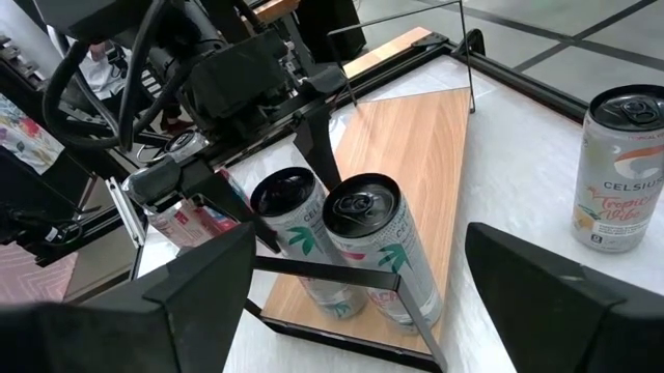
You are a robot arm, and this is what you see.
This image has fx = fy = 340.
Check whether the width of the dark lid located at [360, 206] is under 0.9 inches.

nope

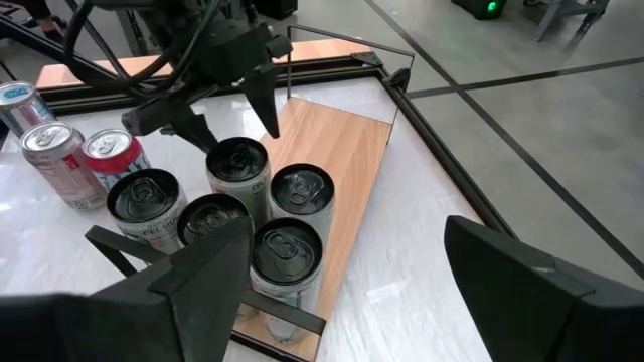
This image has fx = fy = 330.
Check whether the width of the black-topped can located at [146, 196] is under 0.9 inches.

nope

